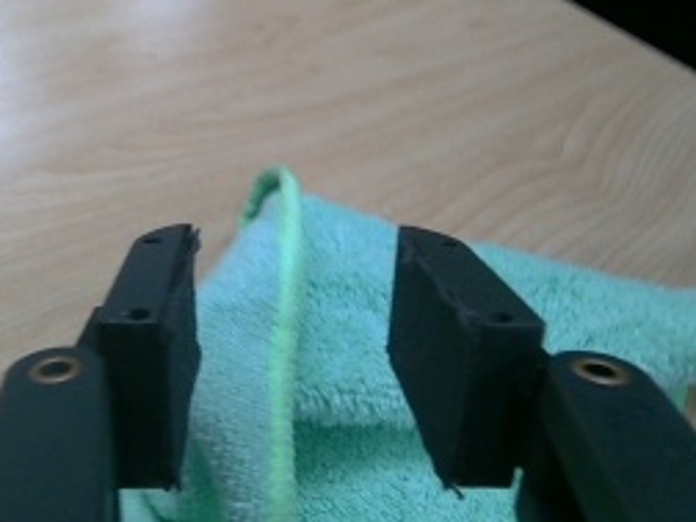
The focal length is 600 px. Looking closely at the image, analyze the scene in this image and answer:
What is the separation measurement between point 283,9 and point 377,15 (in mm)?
61

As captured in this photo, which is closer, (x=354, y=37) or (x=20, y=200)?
(x=20, y=200)

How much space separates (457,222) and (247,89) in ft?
0.39

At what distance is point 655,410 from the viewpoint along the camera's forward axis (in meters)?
0.07

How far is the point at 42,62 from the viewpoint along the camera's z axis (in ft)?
0.86

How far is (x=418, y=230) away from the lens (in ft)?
0.36

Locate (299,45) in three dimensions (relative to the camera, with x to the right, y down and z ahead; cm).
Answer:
(-2.8, -11.8, 33.2)

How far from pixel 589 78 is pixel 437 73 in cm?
10.7

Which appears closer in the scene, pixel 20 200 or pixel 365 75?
pixel 20 200

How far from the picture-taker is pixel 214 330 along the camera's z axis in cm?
17.2

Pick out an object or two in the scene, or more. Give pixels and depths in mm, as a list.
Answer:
- cloth (280, 354): 163 mm

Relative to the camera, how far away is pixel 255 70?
0.998 feet

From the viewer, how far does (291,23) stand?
1.133 feet

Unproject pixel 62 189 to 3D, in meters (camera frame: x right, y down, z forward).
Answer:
(-0.108, -0.027, 0.215)

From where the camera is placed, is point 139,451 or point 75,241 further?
point 75,241

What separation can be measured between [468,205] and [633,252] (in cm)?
7.8

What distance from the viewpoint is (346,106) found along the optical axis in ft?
1.00

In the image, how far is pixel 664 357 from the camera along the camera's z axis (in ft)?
0.71
